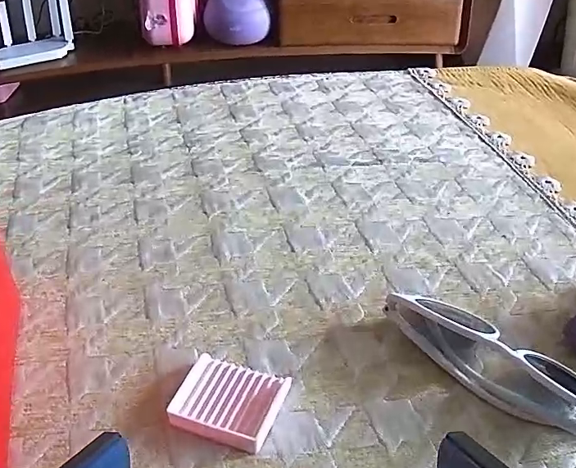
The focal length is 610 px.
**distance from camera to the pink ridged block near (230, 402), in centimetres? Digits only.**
25.3

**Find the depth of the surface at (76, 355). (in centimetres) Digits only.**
28.1

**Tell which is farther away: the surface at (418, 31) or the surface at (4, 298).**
surface at (418, 31)

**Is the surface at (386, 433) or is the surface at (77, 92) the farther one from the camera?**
surface at (77, 92)

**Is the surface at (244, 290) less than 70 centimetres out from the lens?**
yes

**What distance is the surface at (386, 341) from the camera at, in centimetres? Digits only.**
28.9

